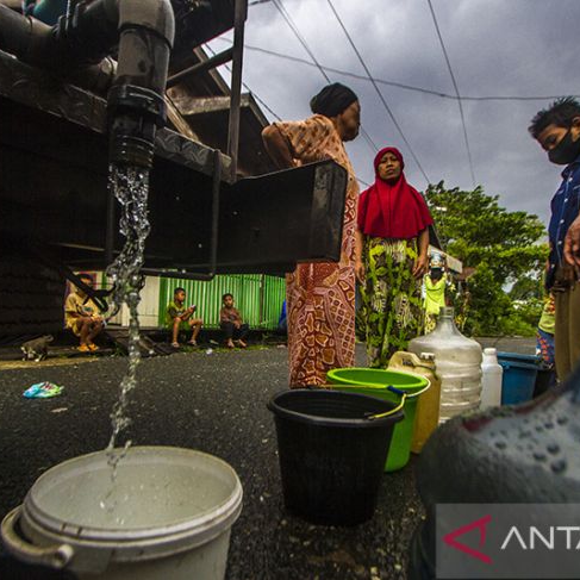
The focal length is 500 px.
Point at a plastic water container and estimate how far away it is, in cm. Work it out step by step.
Position in the image: (453, 365)
Endpoints: (440, 310), (465, 411)
Span in pixels = √((465 − 440)² + (411 − 310)²) = 104 px
Actual span ≈ 45.9 cm
Depth = focal length × actual span / span in pixels = 500 × 45.9 / 104 = 220.7 cm
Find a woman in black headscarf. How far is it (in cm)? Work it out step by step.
Position in the image: (322, 280)
Endpoints: (319, 382), (322, 89)
Span in pixels = √((322 − 319)² + (382 − 89)²) = 293 px
Actual span ≈ 123.3 cm
Depth = focal length × actual span / span in pixels = 500 × 123.3 / 293 = 210.4 cm
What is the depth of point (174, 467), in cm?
119.4
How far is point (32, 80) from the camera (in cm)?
114.9
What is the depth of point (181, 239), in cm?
176.6
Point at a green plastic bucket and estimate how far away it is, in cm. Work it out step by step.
Position in the image: (382, 392)
Endpoints: (357, 367), (409, 460)
Span in pixels = √((409 − 357)² + (460 − 367)²) = 107 px
Actual span ≈ 36.3 cm
Depth = focal length × actual span / span in pixels = 500 × 36.3 / 107 = 169.6 cm
